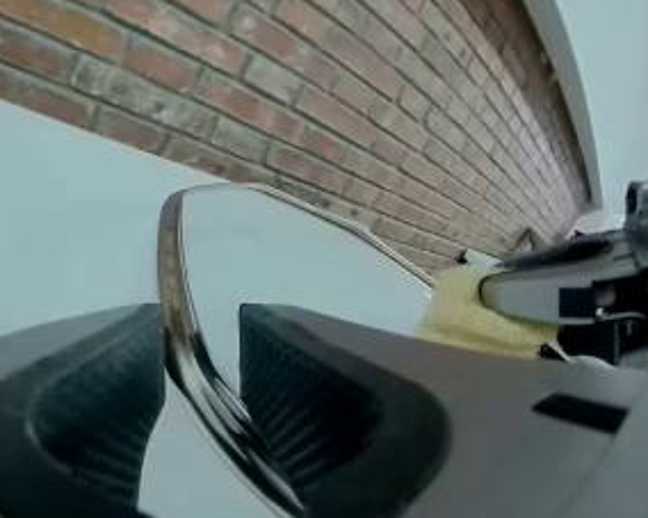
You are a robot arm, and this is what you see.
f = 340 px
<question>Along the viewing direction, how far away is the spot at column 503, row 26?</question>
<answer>approx. 80.0 centimeters</answer>
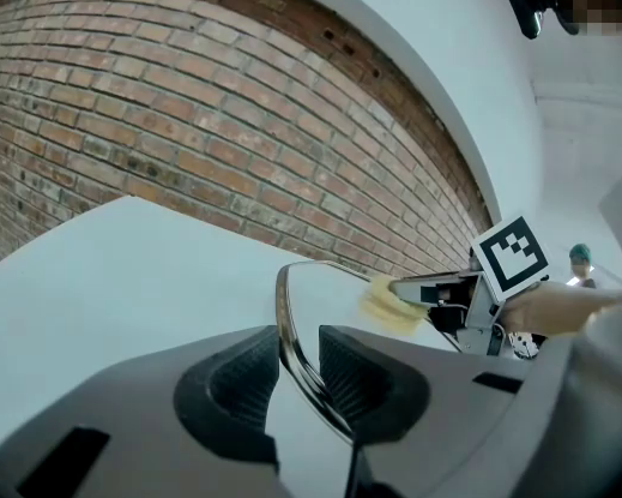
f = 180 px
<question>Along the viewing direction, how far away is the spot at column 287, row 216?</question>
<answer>approx. 52.7 centimeters</answer>
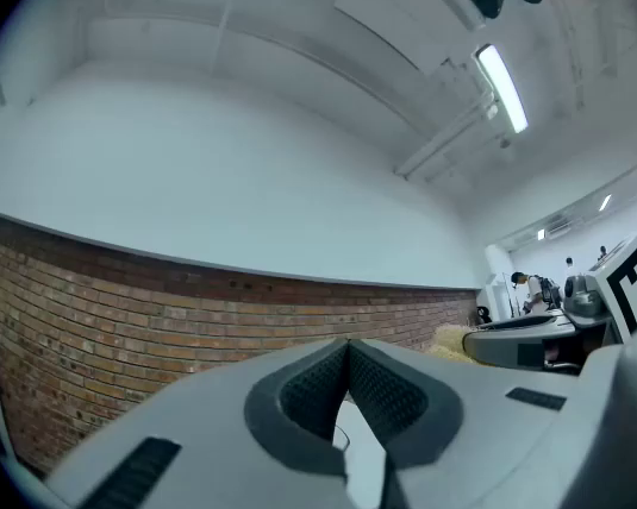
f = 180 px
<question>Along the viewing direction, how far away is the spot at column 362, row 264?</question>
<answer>approx. 114.3 centimeters</answer>
